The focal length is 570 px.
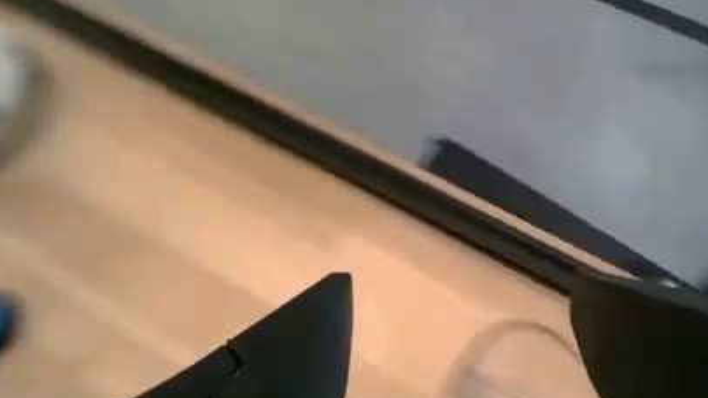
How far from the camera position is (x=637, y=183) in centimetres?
132.3

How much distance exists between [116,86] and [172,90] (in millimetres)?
43

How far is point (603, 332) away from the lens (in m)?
0.089

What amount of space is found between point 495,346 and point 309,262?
13.3 centimetres

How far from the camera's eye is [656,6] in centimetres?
156.9

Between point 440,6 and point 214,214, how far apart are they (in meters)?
1.358

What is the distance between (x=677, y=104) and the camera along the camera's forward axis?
1419 millimetres

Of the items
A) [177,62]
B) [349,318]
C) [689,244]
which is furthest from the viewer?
[689,244]

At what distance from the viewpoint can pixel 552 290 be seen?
368mm

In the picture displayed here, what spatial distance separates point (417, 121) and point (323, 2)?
47.4 cm

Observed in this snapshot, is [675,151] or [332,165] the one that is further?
[675,151]

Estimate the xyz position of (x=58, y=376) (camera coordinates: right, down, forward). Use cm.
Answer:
(-17.5, 10.6, 35.9)

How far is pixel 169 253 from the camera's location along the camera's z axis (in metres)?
0.392

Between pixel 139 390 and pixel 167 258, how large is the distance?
8.3cm

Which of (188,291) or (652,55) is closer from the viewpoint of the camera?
(188,291)

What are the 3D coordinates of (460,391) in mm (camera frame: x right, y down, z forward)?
(66, 118, 343)

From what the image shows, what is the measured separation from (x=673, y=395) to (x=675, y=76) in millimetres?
1662

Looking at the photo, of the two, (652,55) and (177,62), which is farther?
(652,55)

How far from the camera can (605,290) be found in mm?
87

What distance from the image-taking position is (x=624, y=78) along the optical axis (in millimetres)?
1462

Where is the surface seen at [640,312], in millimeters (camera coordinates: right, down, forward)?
(41, 16, 77)

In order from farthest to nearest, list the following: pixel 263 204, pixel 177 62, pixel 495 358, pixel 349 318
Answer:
pixel 177 62
pixel 263 204
pixel 495 358
pixel 349 318

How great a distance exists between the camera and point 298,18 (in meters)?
1.594
